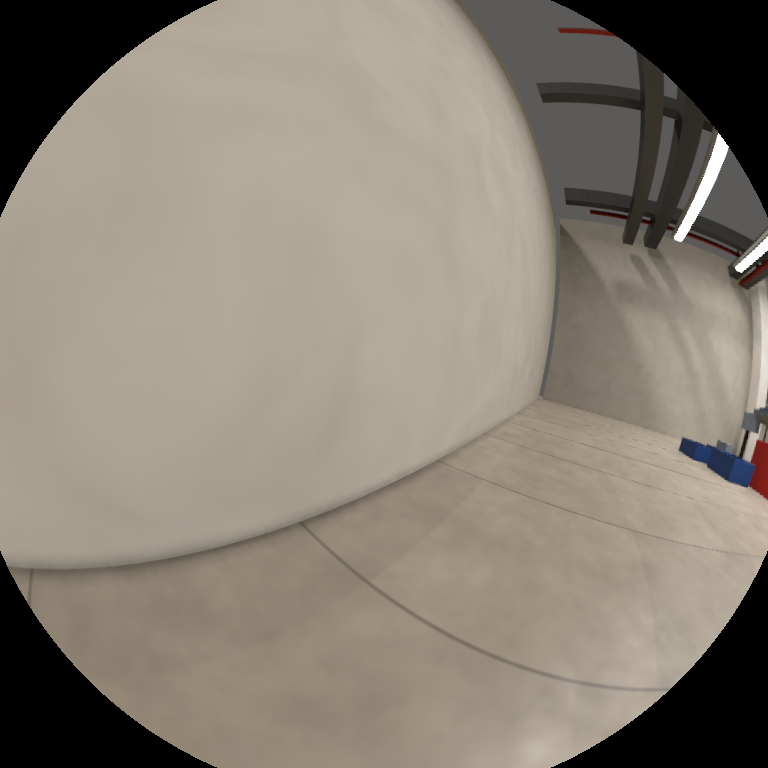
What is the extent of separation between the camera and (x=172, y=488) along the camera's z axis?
0.827ft

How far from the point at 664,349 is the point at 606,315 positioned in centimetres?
150.8

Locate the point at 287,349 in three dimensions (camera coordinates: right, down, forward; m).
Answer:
(-0.149, -0.053, 0.368)

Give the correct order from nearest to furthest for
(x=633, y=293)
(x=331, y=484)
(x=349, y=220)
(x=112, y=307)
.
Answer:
1. (x=112, y=307)
2. (x=349, y=220)
3. (x=331, y=484)
4. (x=633, y=293)

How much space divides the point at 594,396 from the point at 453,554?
17.101 feet

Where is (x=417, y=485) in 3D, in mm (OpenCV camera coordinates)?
(101, 306, 714)

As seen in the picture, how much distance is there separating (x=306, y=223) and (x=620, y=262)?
619.1 centimetres

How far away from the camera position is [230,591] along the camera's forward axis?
24.0 cm

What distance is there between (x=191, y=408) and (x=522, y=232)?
1968mm

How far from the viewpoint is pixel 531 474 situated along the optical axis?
87.3 cm

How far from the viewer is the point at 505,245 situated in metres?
1.074

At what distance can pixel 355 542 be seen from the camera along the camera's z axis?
0.436 m

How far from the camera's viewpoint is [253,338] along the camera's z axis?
320mm

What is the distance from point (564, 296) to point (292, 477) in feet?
18.777

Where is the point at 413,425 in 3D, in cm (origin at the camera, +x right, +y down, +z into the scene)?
(8.5, 11.9, 71.6)

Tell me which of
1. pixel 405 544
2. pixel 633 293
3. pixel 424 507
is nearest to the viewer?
pixel 405 544

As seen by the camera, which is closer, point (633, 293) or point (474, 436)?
point (474, 436)

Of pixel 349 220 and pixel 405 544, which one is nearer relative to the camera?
pixel 349 220

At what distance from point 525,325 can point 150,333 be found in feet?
7.142

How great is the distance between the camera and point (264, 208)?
27.0 centimetres

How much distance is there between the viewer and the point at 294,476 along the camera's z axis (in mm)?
429

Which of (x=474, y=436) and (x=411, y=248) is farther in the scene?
(x=474, y=436)

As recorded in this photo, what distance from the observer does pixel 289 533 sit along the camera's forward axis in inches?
16.44
